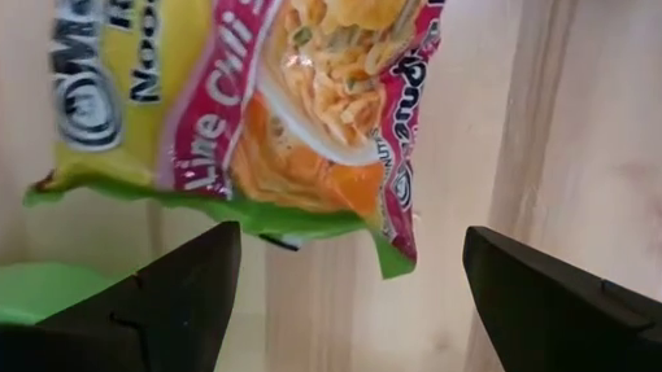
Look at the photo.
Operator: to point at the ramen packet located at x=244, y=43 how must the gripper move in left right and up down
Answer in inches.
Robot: 1.1 inches left, then 1.9 inches up
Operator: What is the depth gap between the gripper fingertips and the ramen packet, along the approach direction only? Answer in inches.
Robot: about 0.3 inches
